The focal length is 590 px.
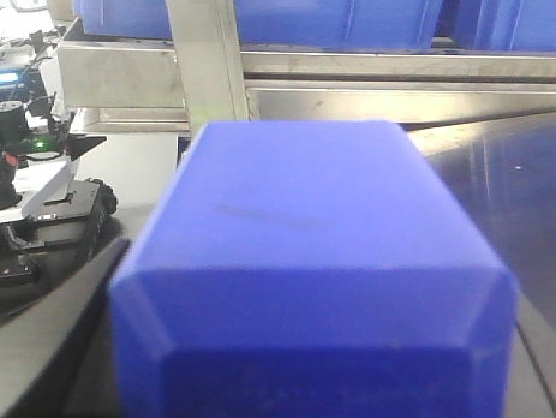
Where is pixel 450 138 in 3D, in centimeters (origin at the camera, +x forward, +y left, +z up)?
(64.1, -19.0, 7.7)

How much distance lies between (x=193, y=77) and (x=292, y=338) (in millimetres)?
544

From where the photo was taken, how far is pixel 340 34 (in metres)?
0.708

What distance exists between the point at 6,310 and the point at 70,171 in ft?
1.066

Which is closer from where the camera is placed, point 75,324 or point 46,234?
point 75,324

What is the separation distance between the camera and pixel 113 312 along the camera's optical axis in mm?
69

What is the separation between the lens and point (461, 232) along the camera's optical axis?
73 mm

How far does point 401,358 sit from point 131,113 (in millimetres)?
623

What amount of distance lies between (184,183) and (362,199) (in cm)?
2.7

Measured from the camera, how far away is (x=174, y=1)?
546 millimetres

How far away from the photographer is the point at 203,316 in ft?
0.221

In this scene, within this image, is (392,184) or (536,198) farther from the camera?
(536,198)

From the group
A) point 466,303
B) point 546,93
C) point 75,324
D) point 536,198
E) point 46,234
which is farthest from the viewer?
point 46,234

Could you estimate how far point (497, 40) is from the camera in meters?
0.697

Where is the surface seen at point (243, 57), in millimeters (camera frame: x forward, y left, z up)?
(635, 38, 166)

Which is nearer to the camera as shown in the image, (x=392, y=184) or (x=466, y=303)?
(x=466, y=303)

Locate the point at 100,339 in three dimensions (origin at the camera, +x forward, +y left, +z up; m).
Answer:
(0.093, 0.027, -0.020)

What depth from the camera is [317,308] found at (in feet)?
0.222

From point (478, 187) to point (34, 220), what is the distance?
4.375 ft

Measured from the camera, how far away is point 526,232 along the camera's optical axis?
48.7 cm

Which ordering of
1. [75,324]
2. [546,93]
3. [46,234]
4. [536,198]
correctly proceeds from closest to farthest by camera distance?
[75,324], [536,198], [546,93], [46,234]

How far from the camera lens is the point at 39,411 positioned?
2.90 inches
